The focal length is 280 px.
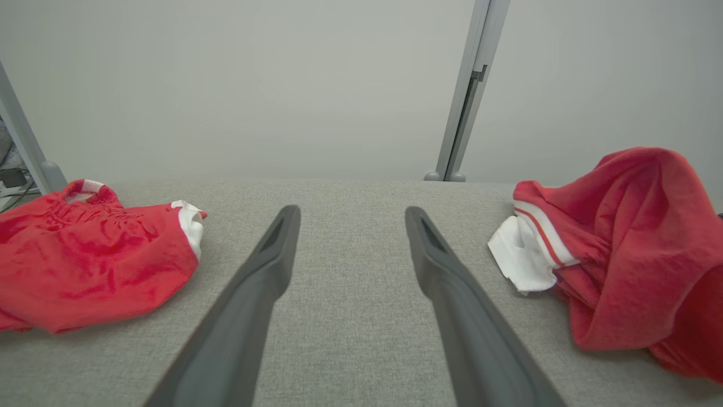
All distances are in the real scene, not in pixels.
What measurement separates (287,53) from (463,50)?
367mm

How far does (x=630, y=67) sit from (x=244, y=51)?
2.811 feet

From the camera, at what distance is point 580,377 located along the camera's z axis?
17.5cm

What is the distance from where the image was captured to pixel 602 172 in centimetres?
20.4

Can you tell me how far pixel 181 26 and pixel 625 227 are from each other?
0.729 metres

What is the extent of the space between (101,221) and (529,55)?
76.3 centimetres

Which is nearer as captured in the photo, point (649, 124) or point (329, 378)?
point (329, 378)

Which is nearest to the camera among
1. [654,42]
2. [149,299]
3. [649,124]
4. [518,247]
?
[149,299]

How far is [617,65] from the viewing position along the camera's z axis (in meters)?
0.598

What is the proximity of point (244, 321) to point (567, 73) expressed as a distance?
0.798 m

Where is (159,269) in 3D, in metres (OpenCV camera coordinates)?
(-0.150, 0.055, 0.203)

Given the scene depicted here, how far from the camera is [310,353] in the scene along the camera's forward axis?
7.15 inches

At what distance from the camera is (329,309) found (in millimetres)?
210

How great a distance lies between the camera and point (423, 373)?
0.573 ft

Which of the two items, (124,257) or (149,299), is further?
(124,257)

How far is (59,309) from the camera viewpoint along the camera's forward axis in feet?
0.534

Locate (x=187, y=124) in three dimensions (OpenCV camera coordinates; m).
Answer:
(-0.402, -0.166, 0.635)

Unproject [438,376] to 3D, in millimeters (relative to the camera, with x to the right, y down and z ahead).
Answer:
(49, 115, 174)

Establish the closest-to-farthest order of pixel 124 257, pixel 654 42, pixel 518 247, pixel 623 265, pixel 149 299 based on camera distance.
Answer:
pixel 623 265 → pixel 149 299 → pixel 124 257 → pixel 518 247 → pixel 654 42

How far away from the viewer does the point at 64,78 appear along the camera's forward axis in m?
0.564

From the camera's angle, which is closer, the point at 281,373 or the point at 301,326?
the point at 281,373

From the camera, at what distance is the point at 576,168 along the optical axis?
0.740 metres

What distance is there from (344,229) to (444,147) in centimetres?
49.4
